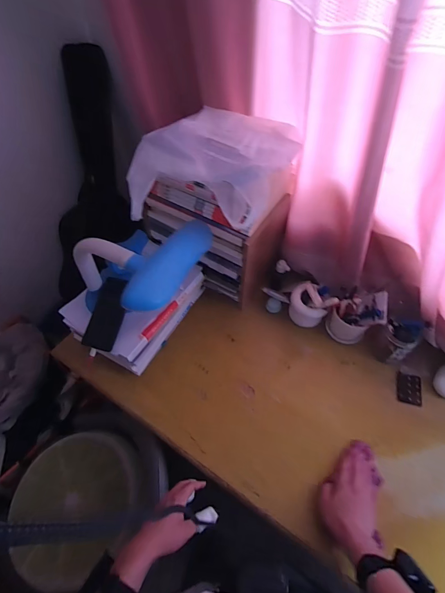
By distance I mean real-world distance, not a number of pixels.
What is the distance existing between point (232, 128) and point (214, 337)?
0.518 m

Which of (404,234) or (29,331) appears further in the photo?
(29,331)

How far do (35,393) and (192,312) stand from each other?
26.73 inches

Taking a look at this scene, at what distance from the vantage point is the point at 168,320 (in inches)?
31.20

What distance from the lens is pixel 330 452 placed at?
71.5cm

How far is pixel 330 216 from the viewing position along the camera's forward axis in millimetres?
759

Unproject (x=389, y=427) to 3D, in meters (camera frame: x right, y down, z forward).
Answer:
(0.388, 0.303, 0.740)

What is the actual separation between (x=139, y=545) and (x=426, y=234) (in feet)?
2.377

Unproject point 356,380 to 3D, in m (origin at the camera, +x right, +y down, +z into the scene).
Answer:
(0.334, 0.210, 0.794)

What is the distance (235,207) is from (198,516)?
554mm

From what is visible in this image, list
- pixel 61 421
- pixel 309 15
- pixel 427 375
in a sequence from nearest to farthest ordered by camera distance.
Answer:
1. pixel 309 15
2. pixel 427 375
3. pixel 61 421

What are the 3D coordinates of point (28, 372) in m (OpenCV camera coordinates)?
(-0.691, 0.271, 1.133)

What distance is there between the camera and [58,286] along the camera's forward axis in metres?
1.403

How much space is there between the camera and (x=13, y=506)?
91.9 cm

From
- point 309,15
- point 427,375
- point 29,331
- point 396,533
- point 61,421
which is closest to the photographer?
point 309,15

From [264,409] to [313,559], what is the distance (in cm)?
28.5

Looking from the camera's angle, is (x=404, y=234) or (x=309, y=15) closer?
(x=309, y=15)

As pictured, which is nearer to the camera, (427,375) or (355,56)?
(355,56)

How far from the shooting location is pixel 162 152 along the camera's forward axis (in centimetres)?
67.7

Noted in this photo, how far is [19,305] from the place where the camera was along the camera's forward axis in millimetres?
1291

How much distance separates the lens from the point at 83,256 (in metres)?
0.661

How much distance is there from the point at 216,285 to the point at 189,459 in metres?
0.431

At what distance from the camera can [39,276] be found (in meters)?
1.335
